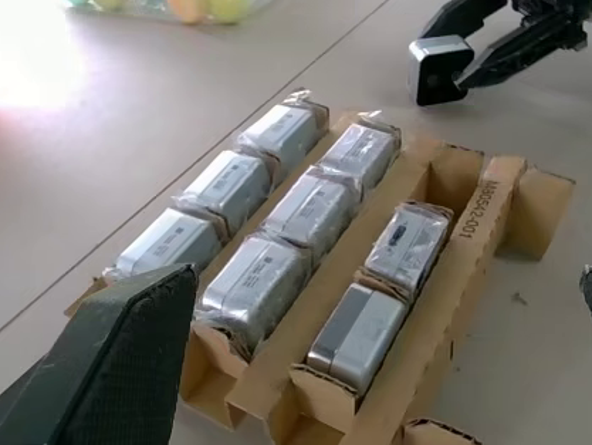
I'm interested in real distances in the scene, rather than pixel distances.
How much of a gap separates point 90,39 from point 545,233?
1.199ft

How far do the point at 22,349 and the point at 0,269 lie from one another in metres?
0.05

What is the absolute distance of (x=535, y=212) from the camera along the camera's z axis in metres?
0.26

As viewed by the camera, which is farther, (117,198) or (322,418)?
(117,198)

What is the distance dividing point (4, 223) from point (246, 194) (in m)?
0.14

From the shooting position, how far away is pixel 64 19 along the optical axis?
1.542 feet

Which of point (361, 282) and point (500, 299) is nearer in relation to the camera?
point (361, 282)

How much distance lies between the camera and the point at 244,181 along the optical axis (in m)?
0.26

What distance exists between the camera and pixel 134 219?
11.70 inches

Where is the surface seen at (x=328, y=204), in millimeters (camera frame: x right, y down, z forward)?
(14, -8, 244)

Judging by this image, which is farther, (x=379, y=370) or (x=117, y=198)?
(x=117, y=198)

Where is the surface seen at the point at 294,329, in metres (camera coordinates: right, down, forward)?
(0.000, 0.041, 0.212)

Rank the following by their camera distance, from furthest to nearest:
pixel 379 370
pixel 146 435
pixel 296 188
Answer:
pixel 296 188 > pixel 379 370 > pixel 146 435

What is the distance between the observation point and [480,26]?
0.36 metres

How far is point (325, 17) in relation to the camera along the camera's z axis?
1.487 ft

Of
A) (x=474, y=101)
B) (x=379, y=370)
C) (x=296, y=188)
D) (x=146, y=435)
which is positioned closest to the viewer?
(x=146, y=435)

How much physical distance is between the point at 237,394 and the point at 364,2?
375 millimetres

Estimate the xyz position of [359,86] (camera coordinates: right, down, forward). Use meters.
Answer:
(0.044, -0.093, 0.382)

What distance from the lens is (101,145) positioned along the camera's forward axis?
346mm

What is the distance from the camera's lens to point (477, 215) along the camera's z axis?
0.25m

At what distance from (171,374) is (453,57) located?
0.978 feet

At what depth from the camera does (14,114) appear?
376mm

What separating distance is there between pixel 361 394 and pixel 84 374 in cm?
14.3
